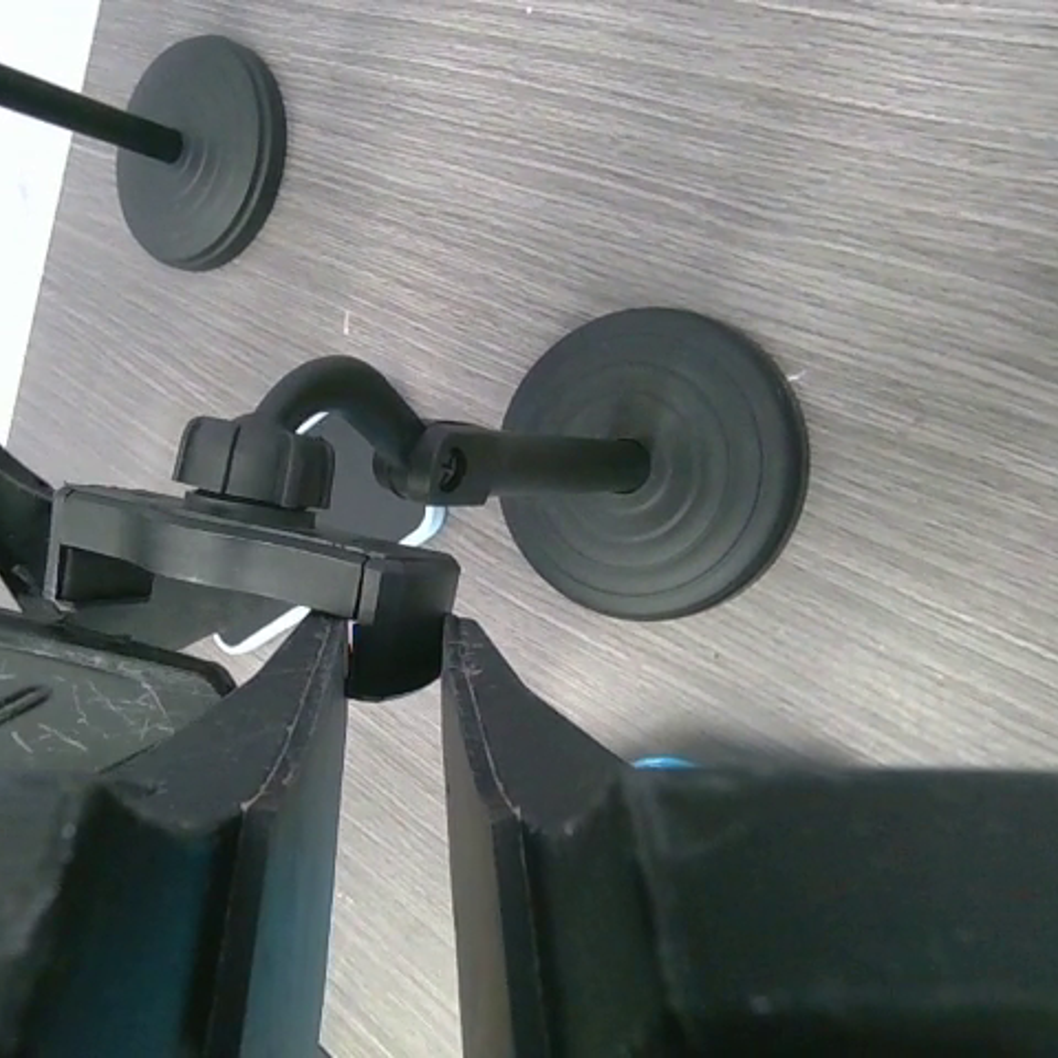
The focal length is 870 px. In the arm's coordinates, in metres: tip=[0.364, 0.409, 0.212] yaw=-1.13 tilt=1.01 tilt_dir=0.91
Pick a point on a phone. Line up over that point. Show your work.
Phone: pixel (364, 508)
Spot straight below the gripper: (702, 576)
Error right in the image ≈ -0.149 m
Error up in the image ≈ 0.022 m
Image right, in the arm's axes = (cos(yaw), sin(yaw)) = (cos(-1.13), sin(-1.13)) = (0.427, -0.904)
Image up, in the arm's axes = (-sin(yaw), cos(yaw)) = (0.904, 0.427)
Move = error right · image right + error up · image up = -0.149 · (0.427, -0.904) + 0.022 · (0.904, 0.427) = (-0.044, 0.144) m
New position = tip + move = (0.364, 0.409) + (-0.044, 0.144) = (0.320, 0.553) m
Distance to move = √((-0.044)² + 0.144²) = 0.151 m
Lined up before the move (within 0.02 m)? 0.151 ≥ 0.02, so no
